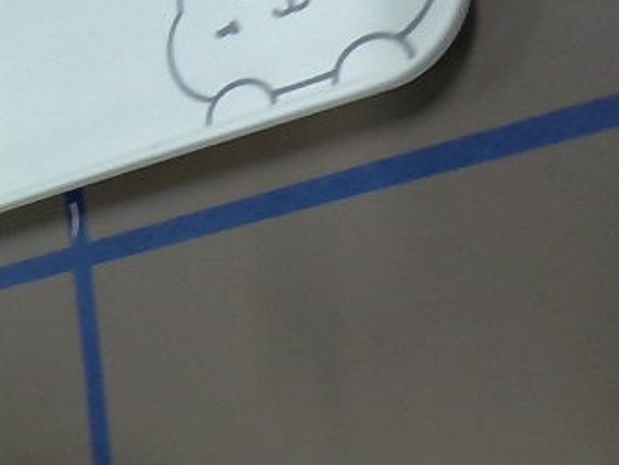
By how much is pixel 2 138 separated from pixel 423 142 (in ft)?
0.666

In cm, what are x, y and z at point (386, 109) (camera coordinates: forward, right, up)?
(29.4, 2.7, 4.2)

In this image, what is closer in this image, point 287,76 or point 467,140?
point 467,140

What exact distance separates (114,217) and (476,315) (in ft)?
0.532

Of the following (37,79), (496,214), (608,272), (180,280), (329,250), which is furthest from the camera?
(37,79)

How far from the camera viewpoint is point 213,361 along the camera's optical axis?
1.056 ft

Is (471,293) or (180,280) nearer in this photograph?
(471,293)

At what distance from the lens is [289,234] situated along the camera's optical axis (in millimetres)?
310

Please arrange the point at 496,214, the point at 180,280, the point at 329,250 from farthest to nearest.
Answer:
the point at 180,280 > the point at 329,250 > the point at 496,214

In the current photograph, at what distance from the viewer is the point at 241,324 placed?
0.317 metres

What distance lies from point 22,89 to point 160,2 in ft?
0.264

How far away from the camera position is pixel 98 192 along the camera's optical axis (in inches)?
14.32

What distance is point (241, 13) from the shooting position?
0.330m

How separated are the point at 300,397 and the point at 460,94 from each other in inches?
4.66

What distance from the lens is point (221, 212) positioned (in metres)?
0.328

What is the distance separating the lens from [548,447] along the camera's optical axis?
25.1 cm

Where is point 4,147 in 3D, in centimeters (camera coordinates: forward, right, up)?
(39.1, -13.2, 3.6)

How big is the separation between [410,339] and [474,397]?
30 mm

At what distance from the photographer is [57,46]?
382mm

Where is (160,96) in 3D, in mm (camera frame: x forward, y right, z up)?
(347, -58, 53)

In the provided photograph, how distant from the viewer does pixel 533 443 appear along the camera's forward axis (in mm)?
253

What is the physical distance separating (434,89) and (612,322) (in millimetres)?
98

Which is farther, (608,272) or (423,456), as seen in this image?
(423,456)
